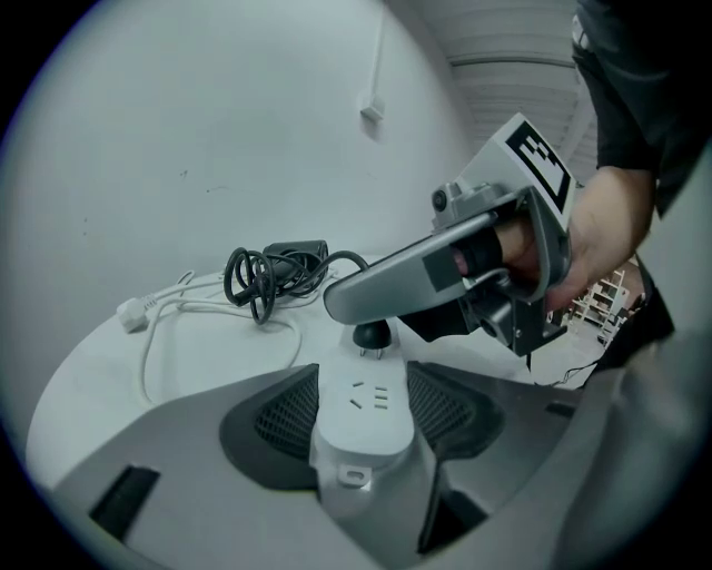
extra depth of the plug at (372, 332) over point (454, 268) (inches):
1
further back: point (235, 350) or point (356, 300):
point (235, 350)
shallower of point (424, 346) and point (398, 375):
point (398, 375)
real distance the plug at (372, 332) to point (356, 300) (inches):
1
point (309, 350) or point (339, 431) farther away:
point (309, 350)
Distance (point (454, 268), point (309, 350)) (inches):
6
